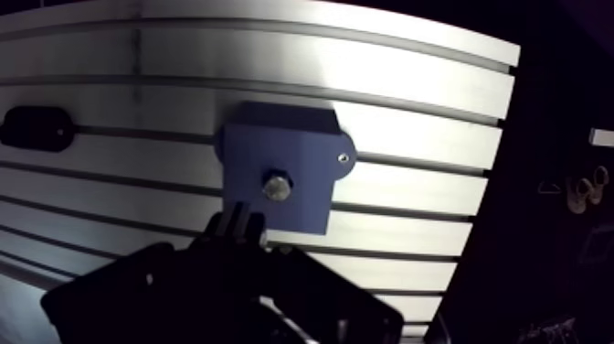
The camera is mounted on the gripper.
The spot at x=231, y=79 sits 10.9 in from the camera.
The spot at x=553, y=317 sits 66.0 in from the camera.
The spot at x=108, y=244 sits 13.6 in from the camera.
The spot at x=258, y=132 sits 8.5 in from the camera.
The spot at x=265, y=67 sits 10.4 in from the camera.
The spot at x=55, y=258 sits 14.2 in from the camera.
